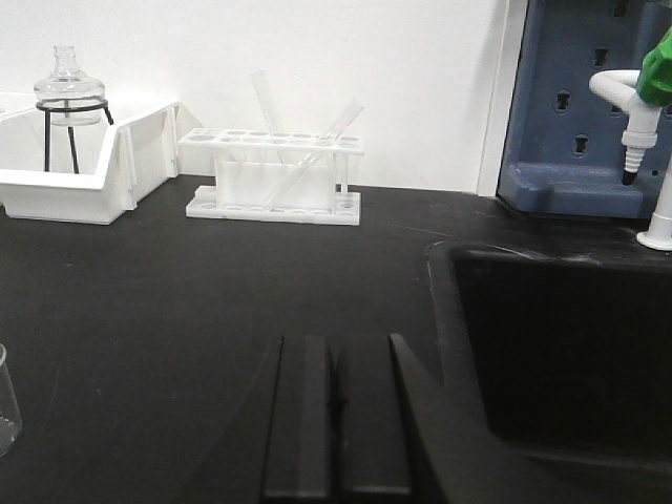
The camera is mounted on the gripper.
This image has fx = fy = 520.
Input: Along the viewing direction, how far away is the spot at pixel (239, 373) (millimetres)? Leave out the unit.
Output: 387
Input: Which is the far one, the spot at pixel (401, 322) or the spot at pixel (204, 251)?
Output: spot at pixel (204, 251)
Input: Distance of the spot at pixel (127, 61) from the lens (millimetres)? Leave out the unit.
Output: 746
